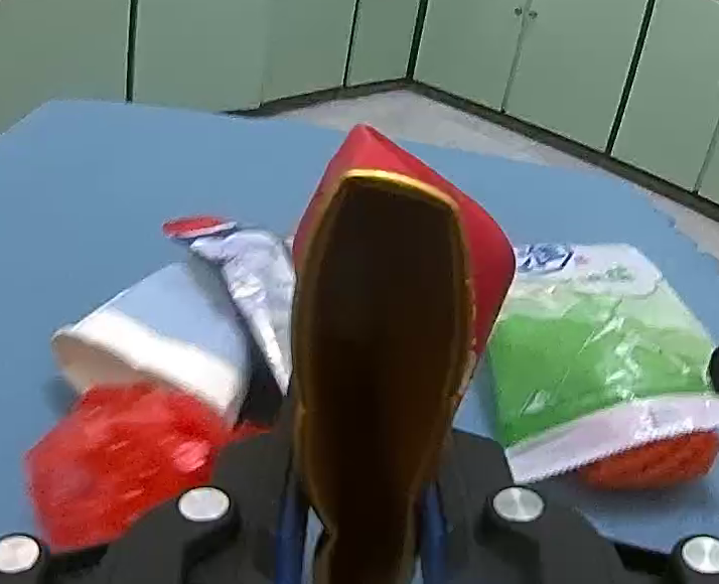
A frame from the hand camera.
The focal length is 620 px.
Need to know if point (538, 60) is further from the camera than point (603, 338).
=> yep
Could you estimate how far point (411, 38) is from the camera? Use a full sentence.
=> The camera is separated from point (411, 38) by 2.45 metres.
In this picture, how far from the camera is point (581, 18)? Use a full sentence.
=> The distance between the lens and point (581, 18) is 2.00 metres.
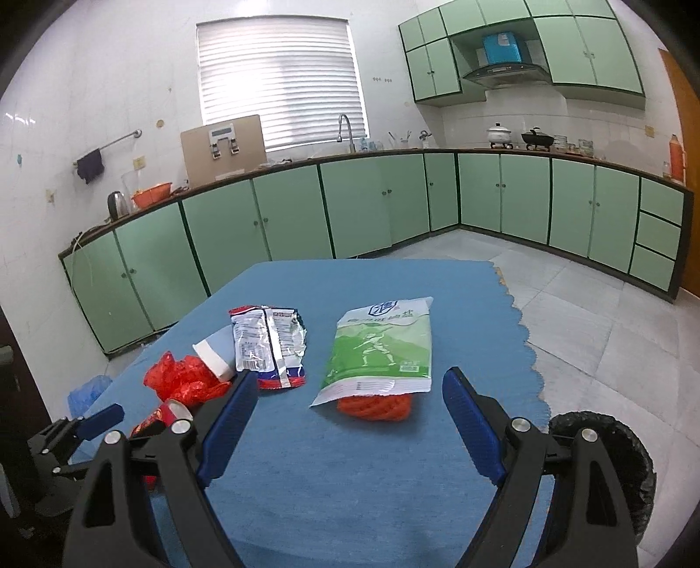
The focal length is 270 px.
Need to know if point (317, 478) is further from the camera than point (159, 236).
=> nope
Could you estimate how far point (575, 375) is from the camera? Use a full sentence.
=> The camera is separated from point (575, 375) by 0.71 metres.
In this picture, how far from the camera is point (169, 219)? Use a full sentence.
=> The distance between the lens and point (169, 219) is 1.21 metres.
